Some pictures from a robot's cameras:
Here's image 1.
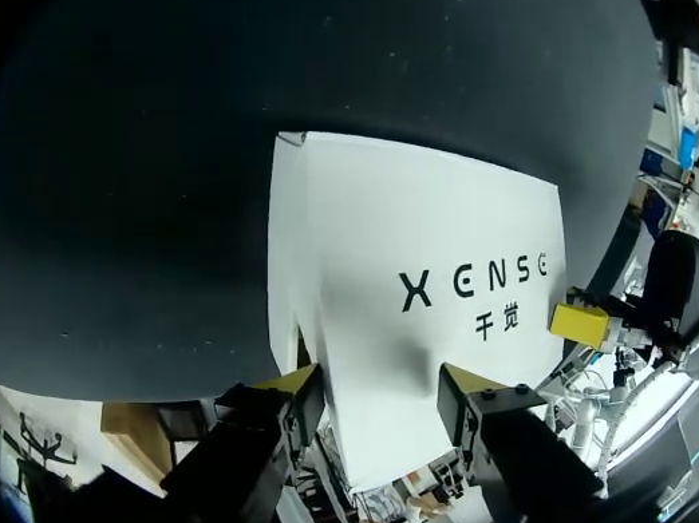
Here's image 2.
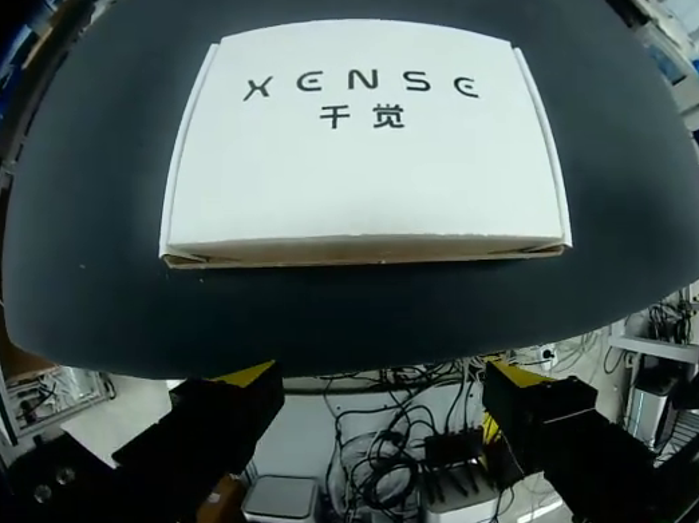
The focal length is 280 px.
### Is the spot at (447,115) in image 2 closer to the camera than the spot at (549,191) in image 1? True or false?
True.

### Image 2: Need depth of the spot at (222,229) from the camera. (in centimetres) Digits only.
11.0

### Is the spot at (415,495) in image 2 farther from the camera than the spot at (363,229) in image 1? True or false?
True.

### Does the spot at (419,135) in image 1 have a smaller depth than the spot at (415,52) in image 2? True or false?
False.

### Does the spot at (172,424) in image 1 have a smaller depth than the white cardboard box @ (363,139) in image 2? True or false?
False.

